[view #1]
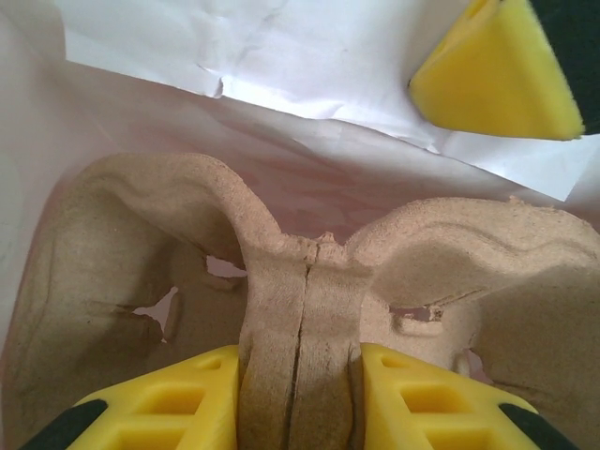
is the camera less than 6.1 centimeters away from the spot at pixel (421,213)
No
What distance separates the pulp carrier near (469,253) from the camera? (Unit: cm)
8.8 centimeters
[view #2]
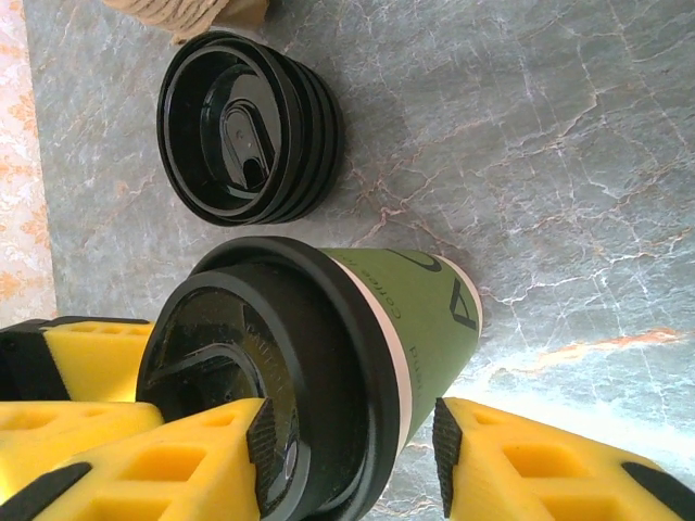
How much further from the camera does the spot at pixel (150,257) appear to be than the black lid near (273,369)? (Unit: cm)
24.8 centimeters
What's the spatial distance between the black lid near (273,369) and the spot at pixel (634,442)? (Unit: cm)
15.3 centimeters
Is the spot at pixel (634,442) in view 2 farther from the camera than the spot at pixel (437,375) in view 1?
Yes
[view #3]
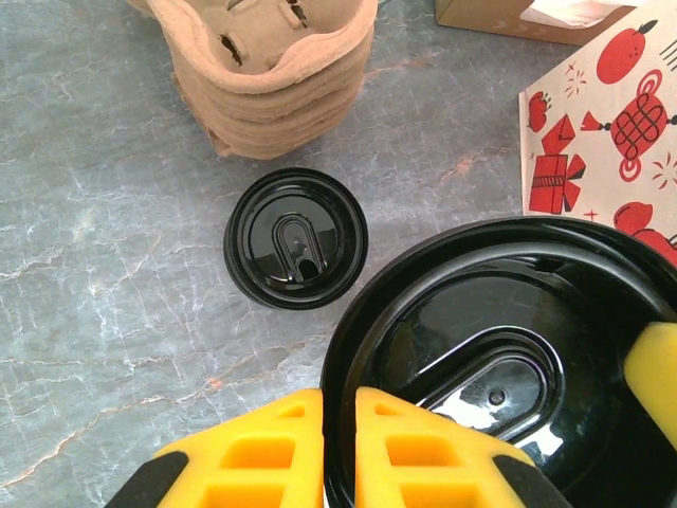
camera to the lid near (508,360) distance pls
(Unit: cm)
11.2 centimeters
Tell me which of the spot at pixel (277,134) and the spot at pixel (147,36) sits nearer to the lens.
The spot at pixel (277,134)
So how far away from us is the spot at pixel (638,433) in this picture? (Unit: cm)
10.0 centimeters
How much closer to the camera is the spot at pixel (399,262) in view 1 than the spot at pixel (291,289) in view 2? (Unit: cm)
2.2 centimeters
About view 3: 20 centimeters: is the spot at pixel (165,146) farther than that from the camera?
Yes
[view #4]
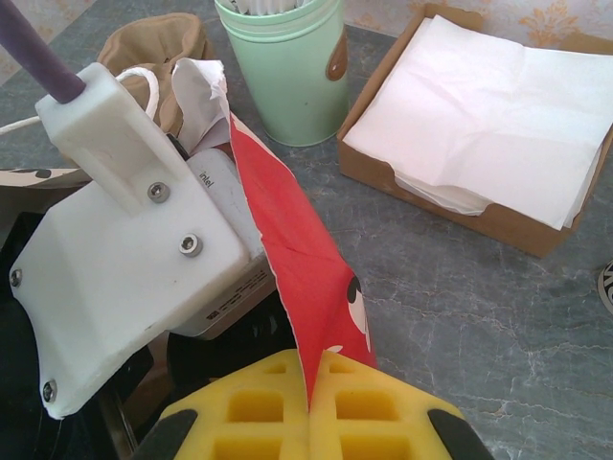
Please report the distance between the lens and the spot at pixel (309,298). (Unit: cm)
7.8 centimeters
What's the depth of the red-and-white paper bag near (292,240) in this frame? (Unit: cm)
8.2 centimeters
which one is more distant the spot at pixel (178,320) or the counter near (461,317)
The counter near (461,317)
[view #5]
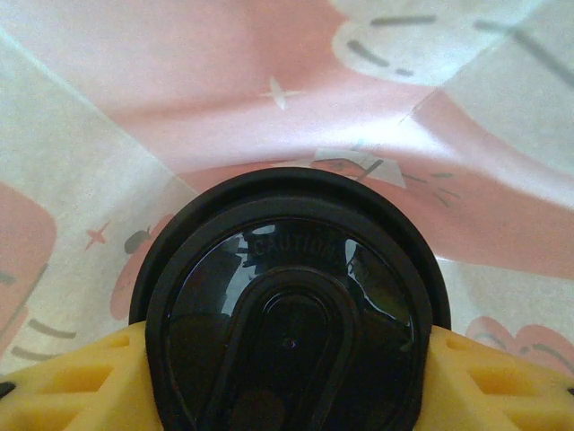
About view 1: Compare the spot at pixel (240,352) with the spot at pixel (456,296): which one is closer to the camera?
The spot at pixel (240,352)
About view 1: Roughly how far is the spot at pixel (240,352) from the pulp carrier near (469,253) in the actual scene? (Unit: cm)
5.8 centimeters
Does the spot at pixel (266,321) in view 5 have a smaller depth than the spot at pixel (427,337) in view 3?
Yes
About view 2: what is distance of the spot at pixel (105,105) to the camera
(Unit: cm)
37.7 centimeters
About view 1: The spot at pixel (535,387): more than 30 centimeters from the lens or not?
No
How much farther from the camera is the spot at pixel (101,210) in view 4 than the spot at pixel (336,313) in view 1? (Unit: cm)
2.1 centimeters
